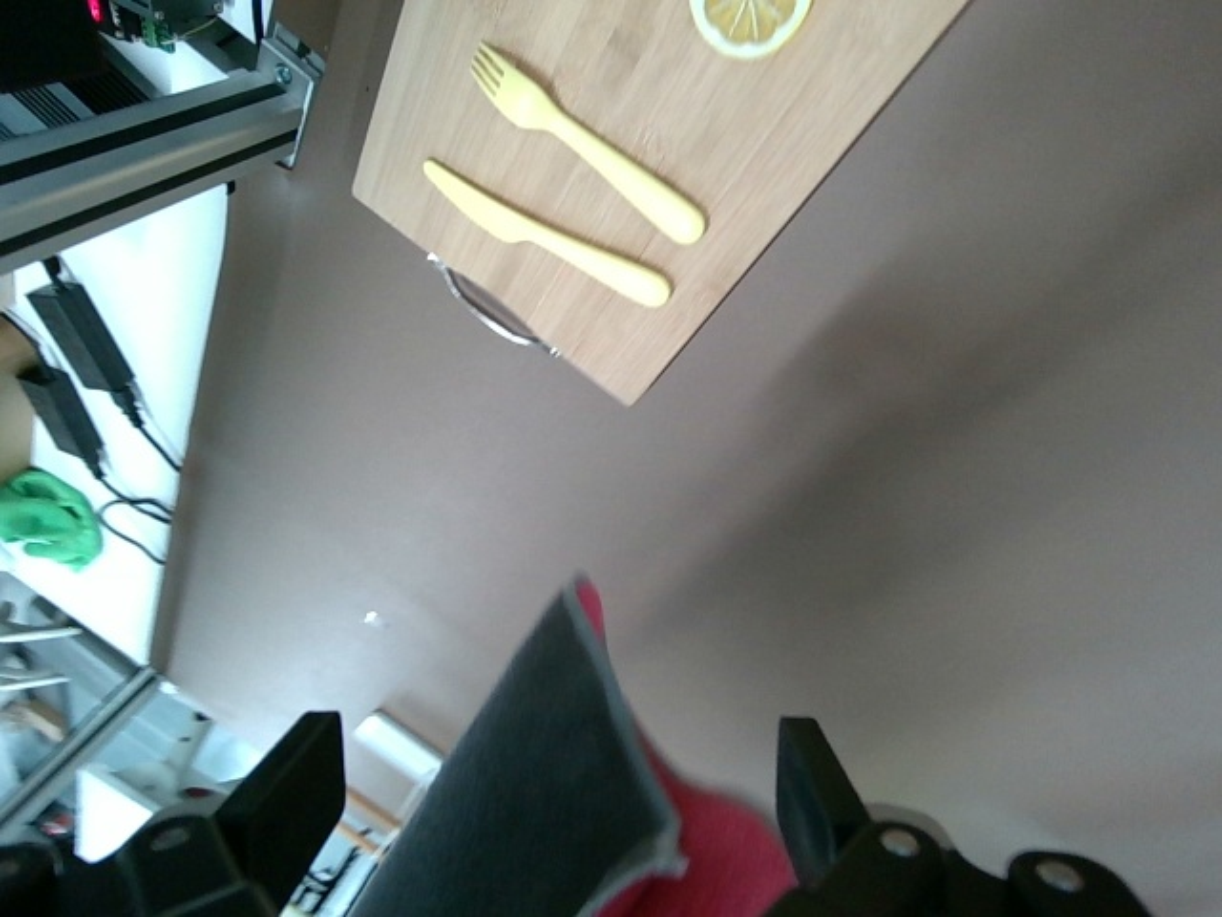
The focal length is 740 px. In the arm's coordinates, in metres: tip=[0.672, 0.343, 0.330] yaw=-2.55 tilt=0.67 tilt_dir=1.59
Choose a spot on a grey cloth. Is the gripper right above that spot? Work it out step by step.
Grey cloth: pixel (545, 812)
Where the gripper would land: (828, 224)
Offset right in the image ≈ -0.016 m
Offset up in the image ≈ -0.069 m
Image right, in the arm's axes = (cos(yaw), sin(yaw)) = (cos(-2.55), sin(-2.55)) = (-0.830, -0.558)
Image up, in the arm's axes = (-sin(yaw), cos(yaw)) = (0.558, -0.830)
Move = offset right · image right + offset up · image up = -0.016 · (-0.830, -0.558) + (-0.069) · (0.558, -0.830) = (-0.025, 0.066) m
Target = tip + move = (0.672, 0.343) + (-0.025, 0.066) = (0.647, 0.409) m
Length of the move = √((-0.025)² + 0.066²) = 0.071 m
Lined up (within 0.02 m)? 0.071 ≥ 0.02, so no
